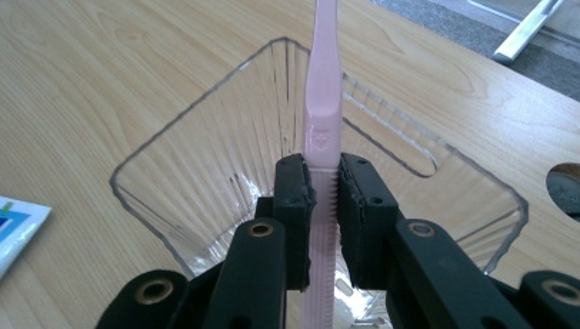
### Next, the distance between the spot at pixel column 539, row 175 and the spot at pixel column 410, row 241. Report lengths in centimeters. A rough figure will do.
22

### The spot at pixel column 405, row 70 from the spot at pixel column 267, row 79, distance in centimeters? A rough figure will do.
18

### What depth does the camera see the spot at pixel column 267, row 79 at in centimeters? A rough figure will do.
14

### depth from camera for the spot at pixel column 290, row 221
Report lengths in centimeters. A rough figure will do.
7

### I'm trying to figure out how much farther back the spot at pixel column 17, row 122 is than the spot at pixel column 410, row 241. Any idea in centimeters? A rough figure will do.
19

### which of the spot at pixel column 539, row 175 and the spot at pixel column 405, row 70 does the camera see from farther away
spot at pixel column 405, row 70

